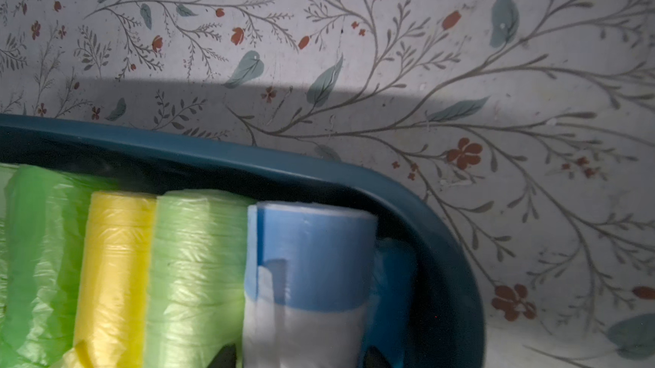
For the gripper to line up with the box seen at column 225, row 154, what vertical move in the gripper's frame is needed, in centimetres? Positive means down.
-6.3
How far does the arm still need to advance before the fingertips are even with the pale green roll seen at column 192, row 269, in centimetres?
1.3
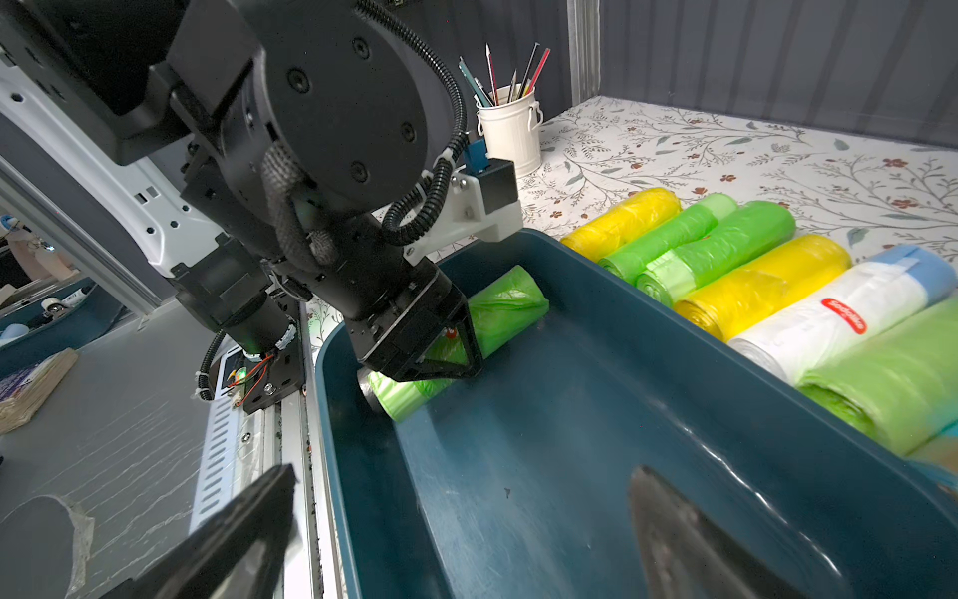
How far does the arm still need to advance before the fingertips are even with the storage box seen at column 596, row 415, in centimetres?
13.7
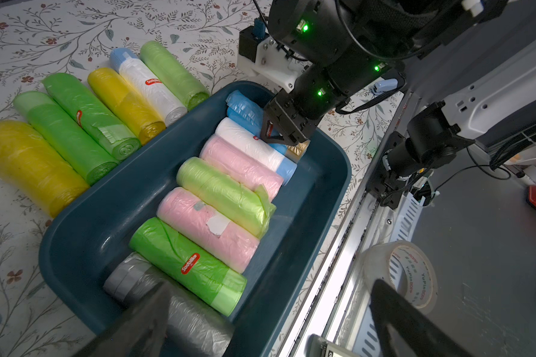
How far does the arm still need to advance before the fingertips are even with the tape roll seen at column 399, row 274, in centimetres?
17.8
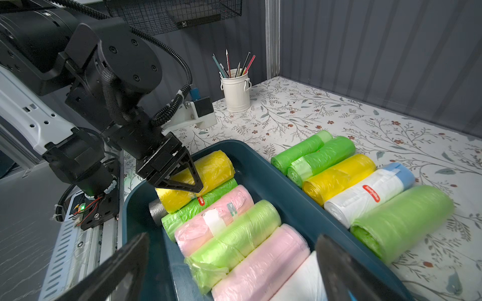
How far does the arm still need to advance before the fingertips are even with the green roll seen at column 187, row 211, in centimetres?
14.8
